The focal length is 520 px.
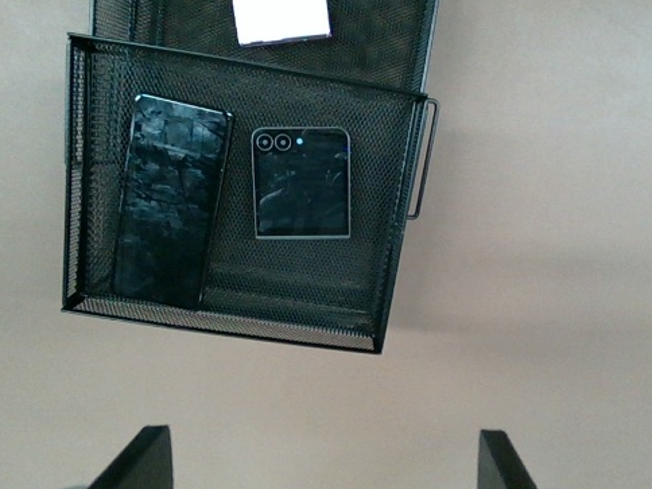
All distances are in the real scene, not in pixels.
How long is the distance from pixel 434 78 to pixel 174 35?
0.819 feet

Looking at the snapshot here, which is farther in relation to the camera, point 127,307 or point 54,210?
point 54,210

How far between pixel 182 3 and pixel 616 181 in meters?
0.460

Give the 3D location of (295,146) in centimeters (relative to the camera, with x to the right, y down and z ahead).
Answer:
(-2.1, -7.2, 38.4)

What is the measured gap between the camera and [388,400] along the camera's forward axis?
1.893 feet

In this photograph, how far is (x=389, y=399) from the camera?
0.576m

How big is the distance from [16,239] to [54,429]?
0.714ft

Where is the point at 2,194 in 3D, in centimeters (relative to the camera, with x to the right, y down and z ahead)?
(-32.3, -5.0, 54.3)

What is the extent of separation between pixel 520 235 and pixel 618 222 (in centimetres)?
10.5

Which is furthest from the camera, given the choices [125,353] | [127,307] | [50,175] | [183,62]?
[125,353]

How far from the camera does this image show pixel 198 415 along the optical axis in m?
0.590

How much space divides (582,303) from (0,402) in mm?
647

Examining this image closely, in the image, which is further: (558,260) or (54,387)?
(54,387)

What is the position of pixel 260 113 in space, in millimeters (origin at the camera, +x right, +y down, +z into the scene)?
(-48, -98, 396)

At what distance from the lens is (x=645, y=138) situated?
50.4 cm

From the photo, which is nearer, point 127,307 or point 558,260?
point 127,307

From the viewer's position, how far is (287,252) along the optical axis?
49.6 cm

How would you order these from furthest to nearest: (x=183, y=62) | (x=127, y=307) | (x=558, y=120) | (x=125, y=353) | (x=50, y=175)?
(x=125, y=353) → (x=50, y=175) → (x=558, y=120) → (x=127, y=307) → (x=183, y=62)

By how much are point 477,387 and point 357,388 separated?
0.440 feet

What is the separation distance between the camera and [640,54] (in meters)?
0.487

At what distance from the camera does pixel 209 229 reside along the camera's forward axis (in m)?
0.402

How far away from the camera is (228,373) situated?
0.577 meters

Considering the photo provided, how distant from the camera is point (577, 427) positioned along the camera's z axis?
0.576 metres
